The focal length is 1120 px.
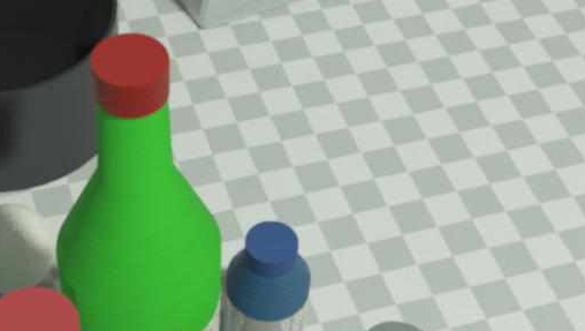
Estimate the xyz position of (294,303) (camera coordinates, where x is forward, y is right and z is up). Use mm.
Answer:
(630, 1, -78)

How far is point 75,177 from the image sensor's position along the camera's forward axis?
0.78 m

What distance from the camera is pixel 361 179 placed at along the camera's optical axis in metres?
0.79

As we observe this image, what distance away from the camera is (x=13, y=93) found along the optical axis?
27.32 inches

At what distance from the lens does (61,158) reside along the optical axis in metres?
0.76

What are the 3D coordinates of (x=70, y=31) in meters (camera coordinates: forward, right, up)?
(0.854, -0.170, 0.103)

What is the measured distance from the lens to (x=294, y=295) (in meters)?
0.63

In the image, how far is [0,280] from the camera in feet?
2.21

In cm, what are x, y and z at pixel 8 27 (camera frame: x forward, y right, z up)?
(86.2, -22.1, 10.8)

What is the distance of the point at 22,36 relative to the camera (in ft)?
2.83

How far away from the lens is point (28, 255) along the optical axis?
674mm

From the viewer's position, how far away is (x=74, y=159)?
77.1 cm
